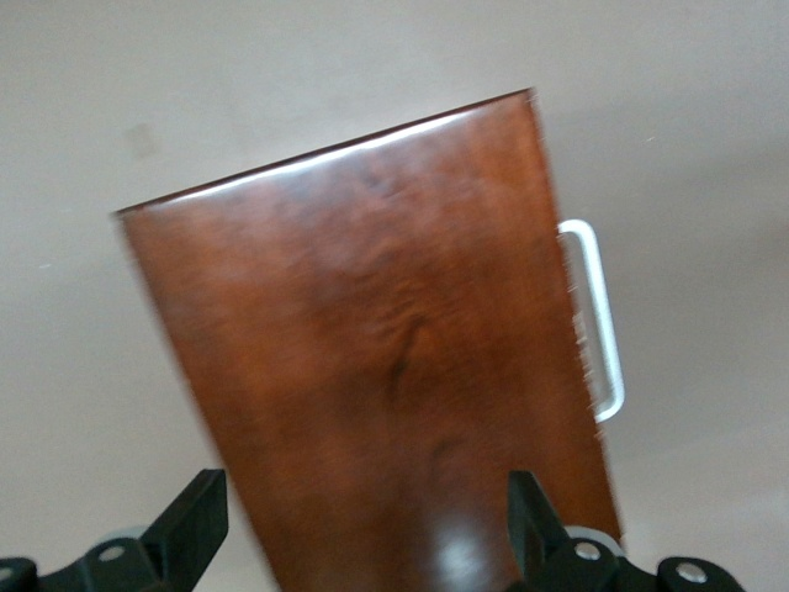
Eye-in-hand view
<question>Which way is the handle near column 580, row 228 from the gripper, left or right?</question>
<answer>right</answer>
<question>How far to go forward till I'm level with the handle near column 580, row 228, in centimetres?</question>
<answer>34.7 centimetres</answer>
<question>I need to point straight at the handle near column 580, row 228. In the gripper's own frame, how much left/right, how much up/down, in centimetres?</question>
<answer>right: 20.0 centimetres, then up: 10.8 centimetres</answer>
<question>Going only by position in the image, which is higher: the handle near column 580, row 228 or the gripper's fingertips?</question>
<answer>the handle near column 580, row 228</answer>
